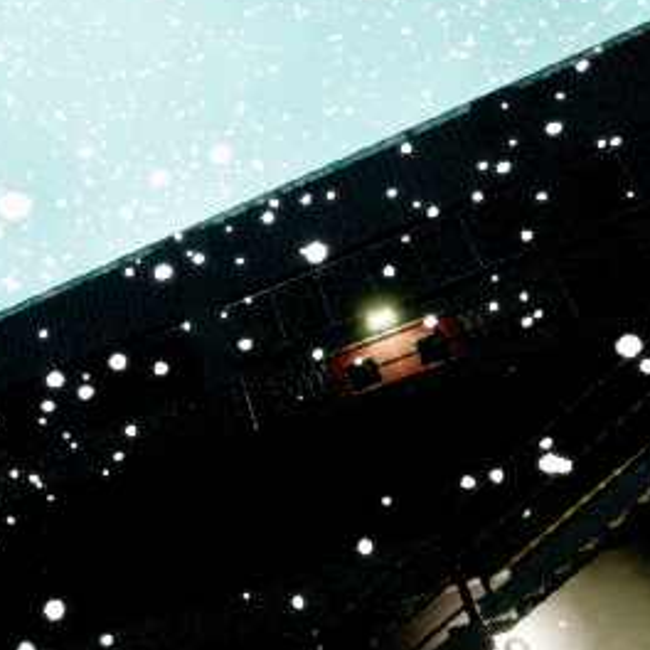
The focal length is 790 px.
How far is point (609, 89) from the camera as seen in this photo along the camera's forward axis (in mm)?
19736

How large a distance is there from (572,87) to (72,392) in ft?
45.5

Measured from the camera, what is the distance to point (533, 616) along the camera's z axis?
15.5m

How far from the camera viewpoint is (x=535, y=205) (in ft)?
61.4

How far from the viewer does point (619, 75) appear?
1983cm

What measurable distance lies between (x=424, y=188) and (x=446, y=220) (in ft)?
3.33

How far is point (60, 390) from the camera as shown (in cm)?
1986

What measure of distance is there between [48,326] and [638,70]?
1527 cm

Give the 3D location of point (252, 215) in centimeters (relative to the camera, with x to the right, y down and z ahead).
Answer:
(-200, -276, 2055)

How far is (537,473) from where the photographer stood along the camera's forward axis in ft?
54.3

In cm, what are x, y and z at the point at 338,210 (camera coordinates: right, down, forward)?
(15, -273, 2003)

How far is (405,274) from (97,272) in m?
8.04

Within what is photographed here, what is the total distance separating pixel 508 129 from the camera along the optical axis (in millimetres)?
19656

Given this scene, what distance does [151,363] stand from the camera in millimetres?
19586

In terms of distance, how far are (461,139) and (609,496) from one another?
12945 millimetres

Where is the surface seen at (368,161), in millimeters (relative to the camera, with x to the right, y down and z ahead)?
(851, -3945, 20415)

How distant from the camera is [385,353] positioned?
18194 millimetres
